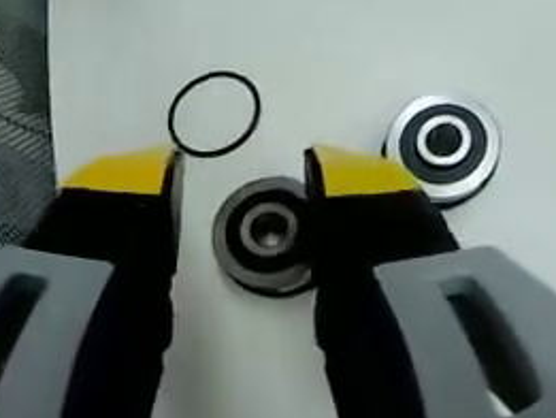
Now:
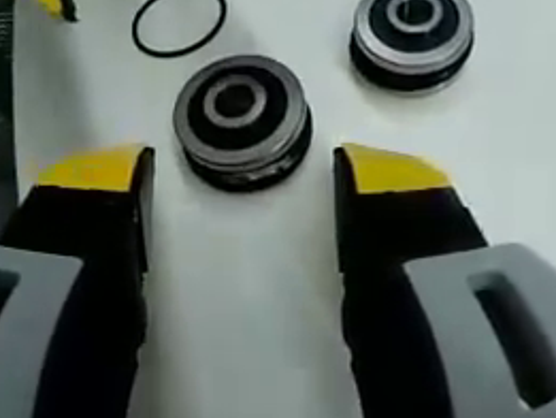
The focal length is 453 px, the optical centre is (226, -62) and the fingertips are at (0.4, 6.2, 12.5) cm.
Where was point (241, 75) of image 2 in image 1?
[274, 203]
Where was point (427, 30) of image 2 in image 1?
[455, 164]
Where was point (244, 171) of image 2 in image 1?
[276, 286]
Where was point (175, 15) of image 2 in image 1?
[210, 111]
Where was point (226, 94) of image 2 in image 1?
[261, 223]
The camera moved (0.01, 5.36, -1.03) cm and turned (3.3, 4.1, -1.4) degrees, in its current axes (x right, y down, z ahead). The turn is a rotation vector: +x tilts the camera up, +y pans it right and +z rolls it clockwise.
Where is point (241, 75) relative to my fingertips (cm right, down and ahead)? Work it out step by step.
Match in image 1: (274, 203)
Lens distortion: too large to triangulate
Estimated depth ~ 14.1 cm
Right of the camera = (x - centre x) * depth / focal length = (241 - 226) * 14.1 / 453 = 0.5 cm
Down from the camera = (y - centre y) * depth / focal length = (75 - (-62)) * 14.1 / 453 = 4.3 cm
Offset = (right, down, depth) - fingertips = (0.5, 4.3, 14.1) - (0.4, 6.2, 12.5) = (0.1, -1.9, 1.6) cm
If I closed now, would that point be between the fingertips? no
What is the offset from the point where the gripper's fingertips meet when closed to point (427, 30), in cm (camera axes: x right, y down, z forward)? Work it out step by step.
Match in image 1: (455, 164)
Lens distortion: too large to triangulate
Estimated depth ~ 13.4 cm
Right of the camera ~ 6.5 cm
Down from the camera ~ 3.0 cm
Offset = (right, down, depth) - fingertips = (6.5, 3.0, 13.4) - (0.4, 6.2, 12.5) = (6.1, -3.2, 0.9) cm
If I closed now, would that point be between the fingertips? no
